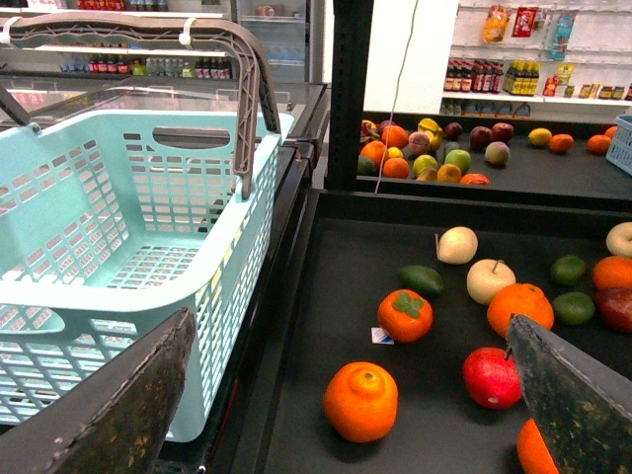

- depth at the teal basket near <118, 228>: 0.55 meters
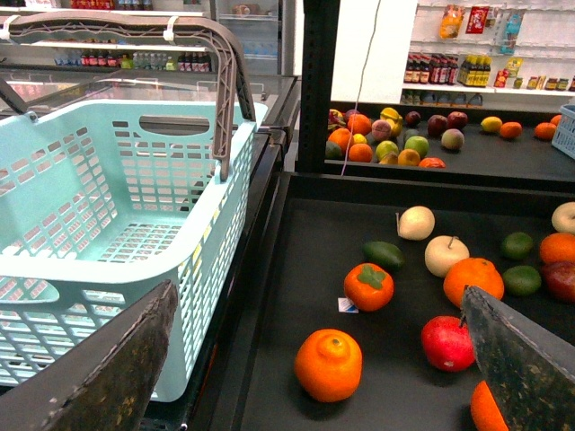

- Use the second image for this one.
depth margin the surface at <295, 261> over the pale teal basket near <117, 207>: 0.17 meters
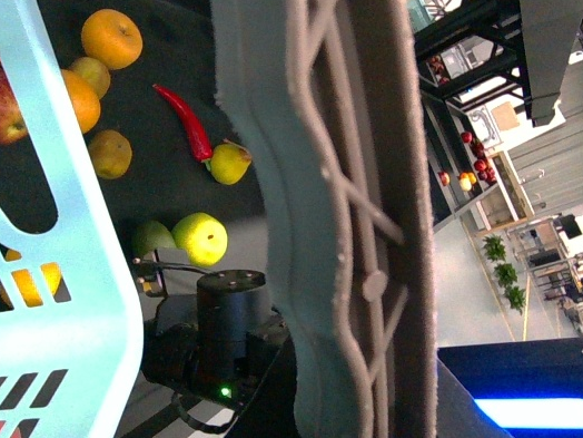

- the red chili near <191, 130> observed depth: 0.74 meters
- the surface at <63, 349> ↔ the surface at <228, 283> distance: 0.13 meters
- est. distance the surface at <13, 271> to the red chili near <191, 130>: 0.53 meters
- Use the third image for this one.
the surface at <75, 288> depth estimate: 0.24 meters
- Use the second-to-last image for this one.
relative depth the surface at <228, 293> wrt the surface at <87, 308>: 0.23 meters
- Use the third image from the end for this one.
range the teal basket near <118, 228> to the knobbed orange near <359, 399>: 0.39 meters
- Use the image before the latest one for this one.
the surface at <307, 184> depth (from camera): 0.94 meters
